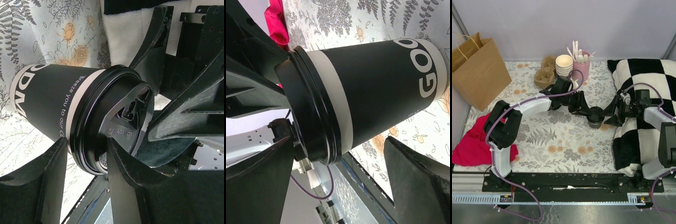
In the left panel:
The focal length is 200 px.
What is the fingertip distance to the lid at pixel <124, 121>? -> Approximately 0.030 meters.
